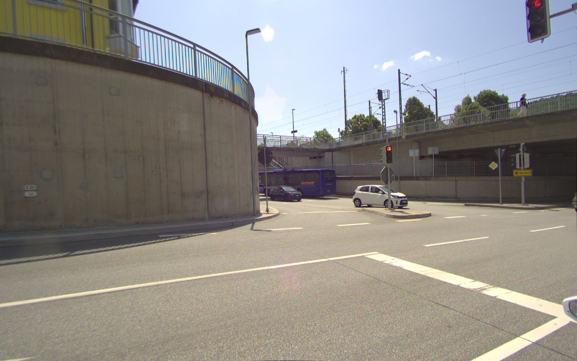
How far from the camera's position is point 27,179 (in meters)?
7.26

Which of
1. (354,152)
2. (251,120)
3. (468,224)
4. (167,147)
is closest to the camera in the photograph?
(167,147)

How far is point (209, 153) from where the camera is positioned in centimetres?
1112

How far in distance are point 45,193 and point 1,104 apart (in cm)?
219

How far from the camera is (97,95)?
8.19 metres

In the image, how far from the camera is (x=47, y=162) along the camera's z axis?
7478 millimetres

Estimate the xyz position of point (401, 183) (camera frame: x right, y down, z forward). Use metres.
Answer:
(11.03, 0.13, 29.46)

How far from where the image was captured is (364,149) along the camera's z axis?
36.1 m

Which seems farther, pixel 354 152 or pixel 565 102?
pixel 354 152

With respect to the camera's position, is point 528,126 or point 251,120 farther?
point 528,126

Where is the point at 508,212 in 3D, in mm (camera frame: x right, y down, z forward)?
(10763, 1430, 14629)

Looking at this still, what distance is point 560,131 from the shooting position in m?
22.6

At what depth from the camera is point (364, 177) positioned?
104 ft

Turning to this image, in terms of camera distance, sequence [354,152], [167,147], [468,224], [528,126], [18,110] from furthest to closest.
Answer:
[354,152], [528,126], [468,224], [167,147], [18,110]

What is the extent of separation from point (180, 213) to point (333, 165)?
97.7ft

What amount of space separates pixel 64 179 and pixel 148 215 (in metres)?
2.28

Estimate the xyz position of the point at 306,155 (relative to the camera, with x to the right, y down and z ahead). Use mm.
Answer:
(2278, -3950, 44074)

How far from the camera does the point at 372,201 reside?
1971cm

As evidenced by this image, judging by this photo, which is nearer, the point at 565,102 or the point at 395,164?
the point at 565,102

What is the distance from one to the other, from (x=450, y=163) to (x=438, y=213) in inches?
893

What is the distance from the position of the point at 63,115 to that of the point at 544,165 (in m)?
42.8

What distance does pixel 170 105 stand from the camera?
9.76m

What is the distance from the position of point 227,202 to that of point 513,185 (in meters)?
27.6
